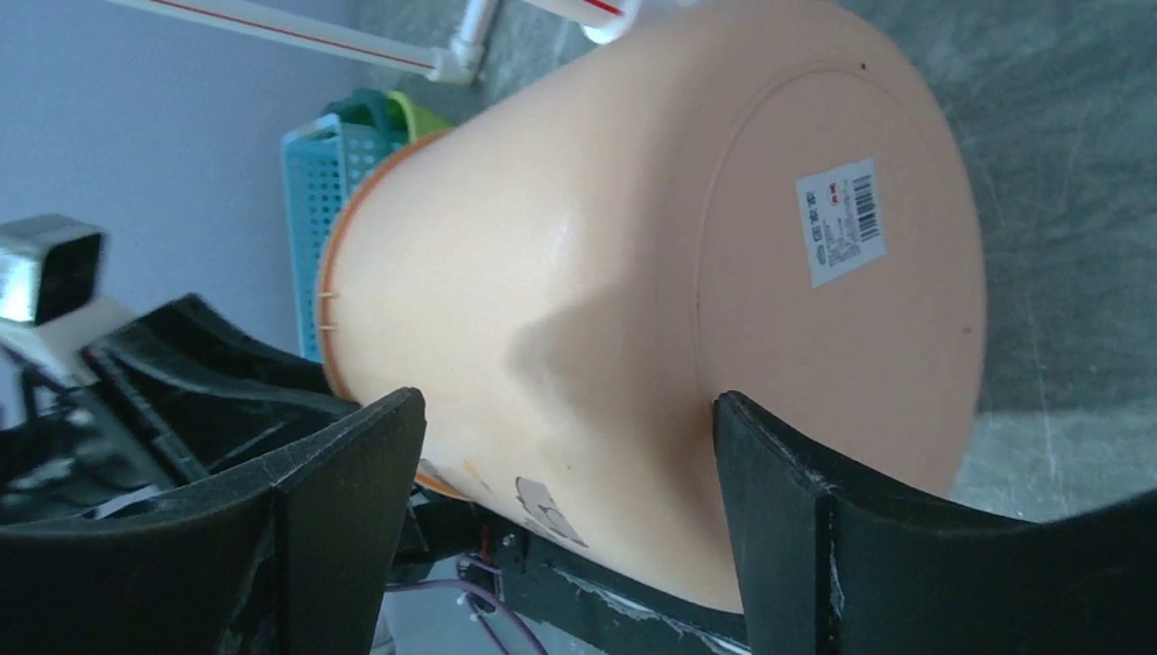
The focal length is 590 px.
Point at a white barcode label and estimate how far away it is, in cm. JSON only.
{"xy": [837, 194], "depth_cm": 16.3}
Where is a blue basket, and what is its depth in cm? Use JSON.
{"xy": [315, 163], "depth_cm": 74.6}
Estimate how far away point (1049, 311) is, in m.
0.275
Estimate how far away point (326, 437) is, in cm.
10.6
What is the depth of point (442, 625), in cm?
74.0
